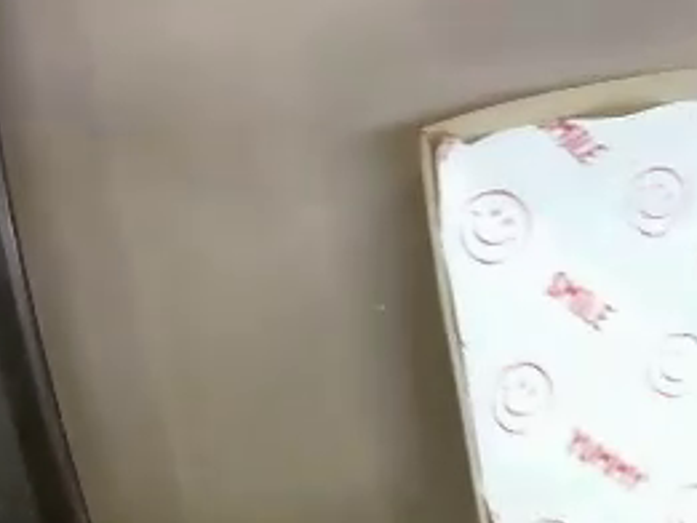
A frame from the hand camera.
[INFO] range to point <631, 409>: 241 millimetres.
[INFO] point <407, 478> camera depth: 239 millimetres.
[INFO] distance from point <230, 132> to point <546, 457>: 112 millimetres.
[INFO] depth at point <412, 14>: 229 millimetres.
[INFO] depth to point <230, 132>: 227 millimetres.
